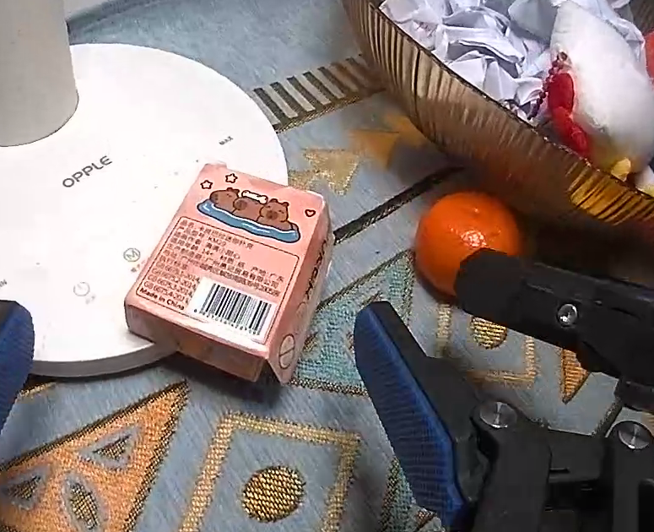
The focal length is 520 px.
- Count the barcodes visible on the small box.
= One barcode
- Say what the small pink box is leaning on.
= The round white lamp base
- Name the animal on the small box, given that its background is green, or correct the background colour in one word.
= Pink
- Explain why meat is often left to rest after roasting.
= Resting lets the juices settle back through the meat so that it stays moist when cut.
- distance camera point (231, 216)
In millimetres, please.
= 145
